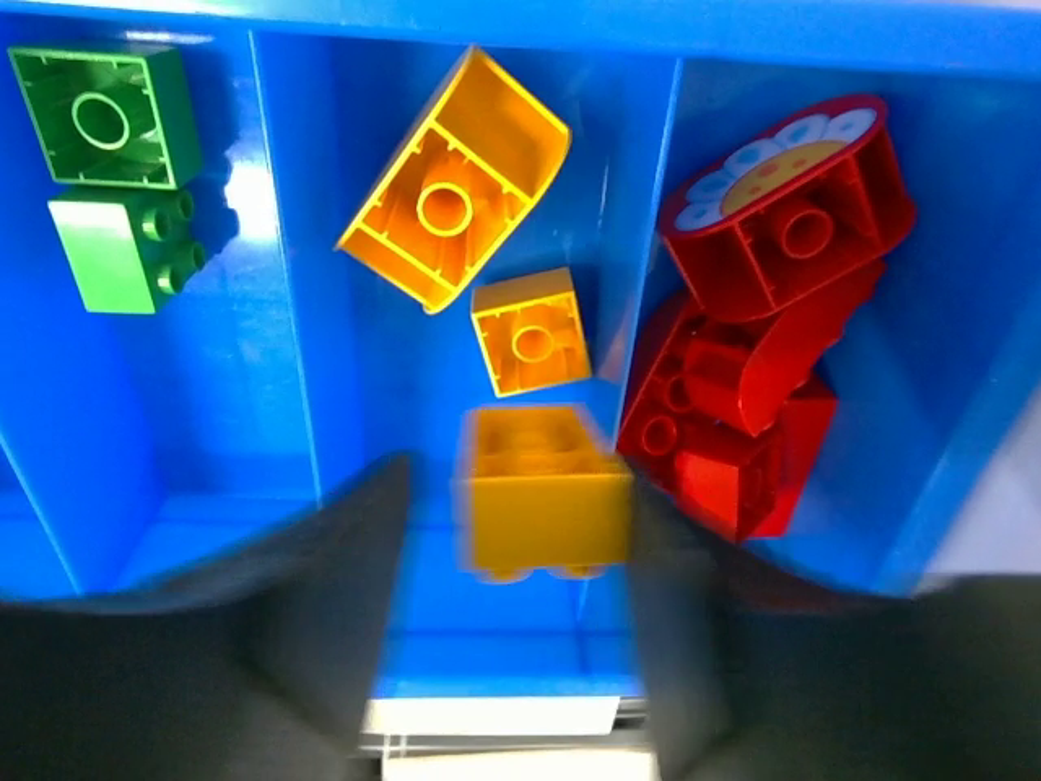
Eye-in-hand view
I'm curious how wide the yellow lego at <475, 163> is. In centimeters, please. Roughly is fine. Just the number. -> 3
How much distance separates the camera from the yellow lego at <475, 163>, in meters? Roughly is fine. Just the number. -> 0.15
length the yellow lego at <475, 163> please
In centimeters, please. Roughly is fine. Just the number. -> 6
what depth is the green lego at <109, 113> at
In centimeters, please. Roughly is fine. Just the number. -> 16
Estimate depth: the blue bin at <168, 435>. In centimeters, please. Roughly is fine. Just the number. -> 24
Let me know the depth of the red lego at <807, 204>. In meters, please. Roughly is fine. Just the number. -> 0.16
